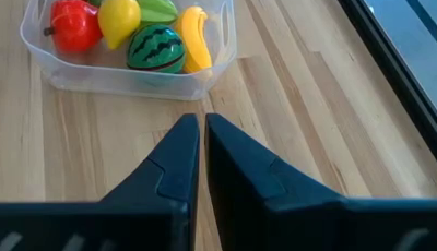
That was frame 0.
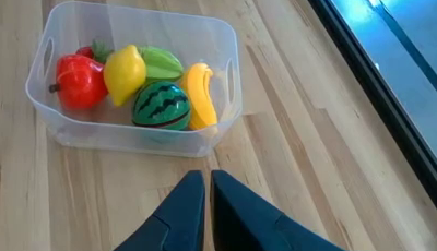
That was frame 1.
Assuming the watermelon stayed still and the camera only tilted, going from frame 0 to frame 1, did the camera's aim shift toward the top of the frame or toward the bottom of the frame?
toward the top of the frame
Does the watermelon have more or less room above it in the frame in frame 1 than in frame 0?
more
